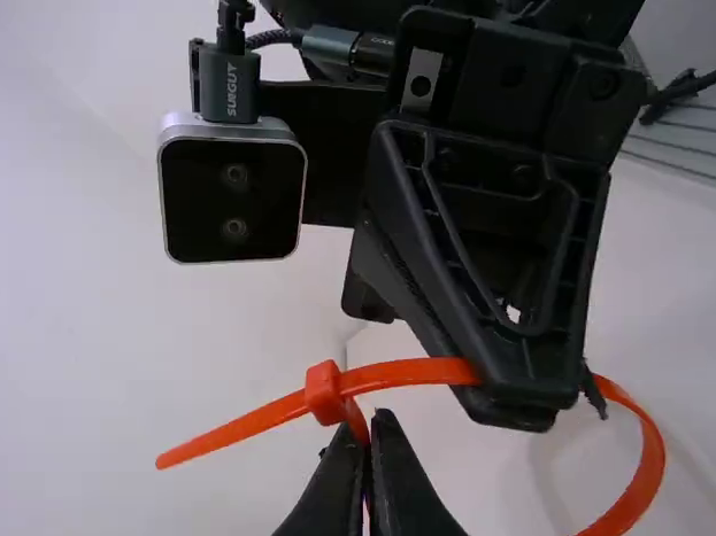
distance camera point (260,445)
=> About 24.0 inches
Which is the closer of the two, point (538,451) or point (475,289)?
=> Point (475,289)
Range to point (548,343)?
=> About 3.2 inches
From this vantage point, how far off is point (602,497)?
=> About 16.4 inches
